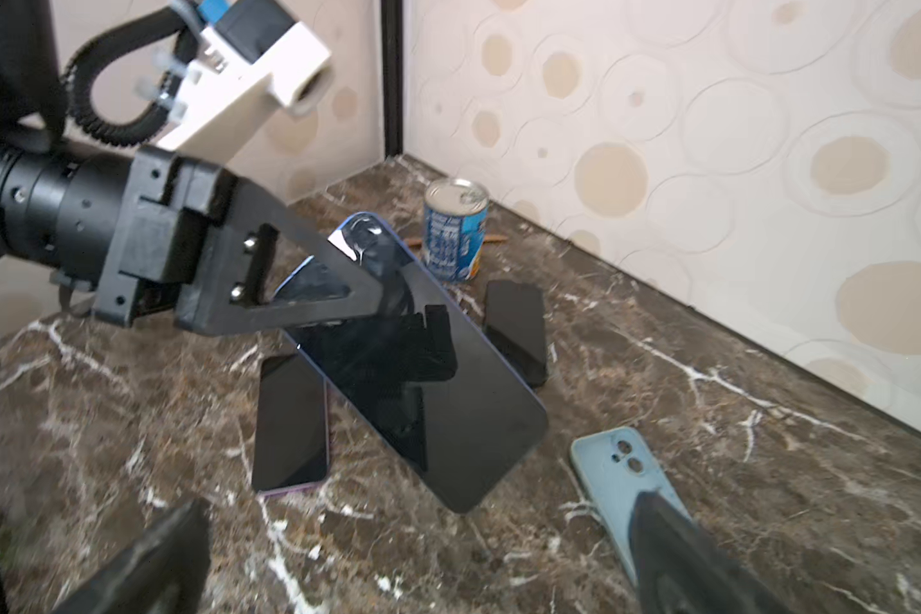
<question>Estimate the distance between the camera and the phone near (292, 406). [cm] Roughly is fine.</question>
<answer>45</answer>
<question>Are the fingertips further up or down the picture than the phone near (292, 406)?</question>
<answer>down</answer>
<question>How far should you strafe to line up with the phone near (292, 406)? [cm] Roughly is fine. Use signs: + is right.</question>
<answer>-13</answer>
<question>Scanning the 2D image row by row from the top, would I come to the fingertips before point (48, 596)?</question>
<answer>yes</answer>
